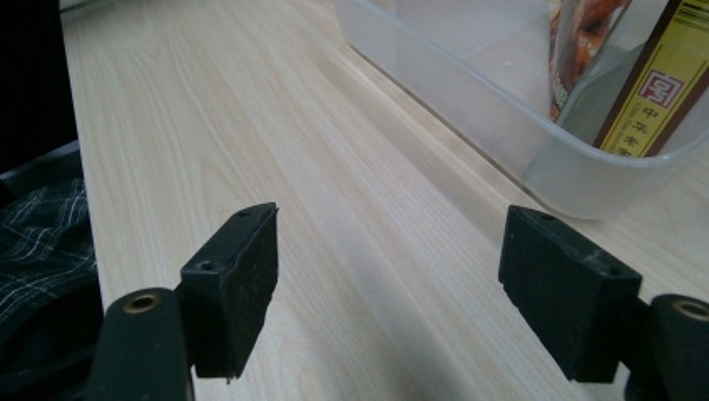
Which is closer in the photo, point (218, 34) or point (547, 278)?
point (547, 278)

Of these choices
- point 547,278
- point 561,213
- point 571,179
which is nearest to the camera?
point 547,278

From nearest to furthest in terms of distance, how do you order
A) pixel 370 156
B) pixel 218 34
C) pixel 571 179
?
1. pixel 571 179
2. pixel 370 156
3. pixel 218 34

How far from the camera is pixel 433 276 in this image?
157mm

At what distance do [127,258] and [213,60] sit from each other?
6.56 inches

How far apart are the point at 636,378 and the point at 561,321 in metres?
0.01

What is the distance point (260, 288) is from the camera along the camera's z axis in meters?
0.08

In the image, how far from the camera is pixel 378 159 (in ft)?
0.65

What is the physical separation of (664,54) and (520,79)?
10.0 centimetres

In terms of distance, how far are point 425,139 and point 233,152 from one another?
114 millimetres

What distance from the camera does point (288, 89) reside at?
246mm

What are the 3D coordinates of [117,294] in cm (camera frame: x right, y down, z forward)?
(-11.4, 4.6, 17.4)

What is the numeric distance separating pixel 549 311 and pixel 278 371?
0.351 feet

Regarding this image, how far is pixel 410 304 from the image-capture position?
151mm

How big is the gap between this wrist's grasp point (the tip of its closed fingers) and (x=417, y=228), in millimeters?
63

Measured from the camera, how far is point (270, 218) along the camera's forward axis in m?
0.09

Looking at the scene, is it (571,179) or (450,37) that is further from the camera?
(450,37)

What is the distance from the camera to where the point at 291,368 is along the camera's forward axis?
144 millimetres

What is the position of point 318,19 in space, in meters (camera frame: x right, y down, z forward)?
(-0.029, -0.146, 0.292)

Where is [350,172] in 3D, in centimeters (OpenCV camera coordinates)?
(-0.2, -1.5, 19.6)

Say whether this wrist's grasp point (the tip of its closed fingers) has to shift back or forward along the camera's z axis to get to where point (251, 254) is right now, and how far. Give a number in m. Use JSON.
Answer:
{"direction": "back", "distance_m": 0.035}

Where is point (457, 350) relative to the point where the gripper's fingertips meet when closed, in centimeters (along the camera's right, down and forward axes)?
(3.1, 5.1, 2.7)

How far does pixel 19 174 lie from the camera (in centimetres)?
94.2

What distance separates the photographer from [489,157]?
189 millimetres

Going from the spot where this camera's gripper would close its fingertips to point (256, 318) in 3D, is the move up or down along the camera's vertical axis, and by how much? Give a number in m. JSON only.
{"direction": "down", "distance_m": 0.020}

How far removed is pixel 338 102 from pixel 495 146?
103 millimetres
